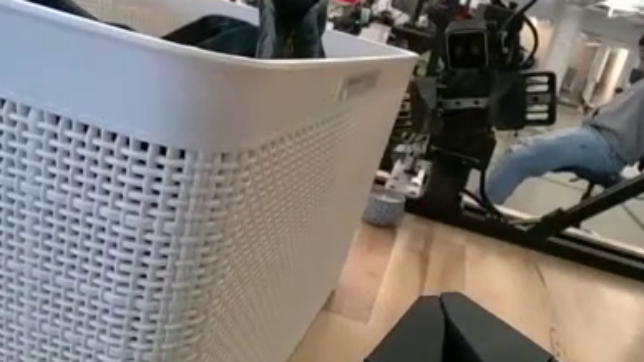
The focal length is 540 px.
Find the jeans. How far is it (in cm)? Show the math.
Pixel: (563, 150)
Endpoints: (488, 177), (610, 146)
Apparent size = sqrt((610 - 488)**2 + (177 - 146)**2) = 126 px
True size ~ 17.1 cm
Distance from the camera = focal length * true size / apparent size = 540 * 17.1 / 126 = 73.3 cm
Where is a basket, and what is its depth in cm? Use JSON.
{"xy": [113, 175], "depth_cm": 14.7}
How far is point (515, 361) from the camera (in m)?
0.074
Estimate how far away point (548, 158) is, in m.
0.740
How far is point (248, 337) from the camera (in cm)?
24.0
